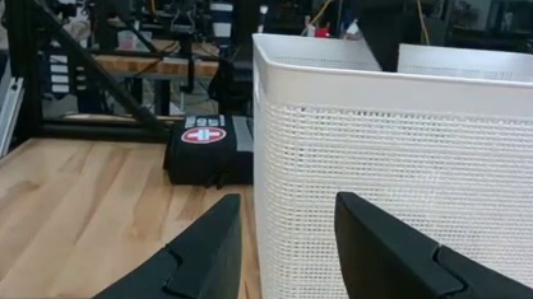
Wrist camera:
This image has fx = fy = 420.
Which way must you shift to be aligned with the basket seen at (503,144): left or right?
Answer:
right
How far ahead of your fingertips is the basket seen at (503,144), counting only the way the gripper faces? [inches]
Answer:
4.8 in
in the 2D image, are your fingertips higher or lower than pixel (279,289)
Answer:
higher
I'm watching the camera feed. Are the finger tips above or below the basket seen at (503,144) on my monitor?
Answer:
below
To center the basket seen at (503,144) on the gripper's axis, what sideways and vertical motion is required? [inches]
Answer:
right: 5.0 in, then down: 1.0 in
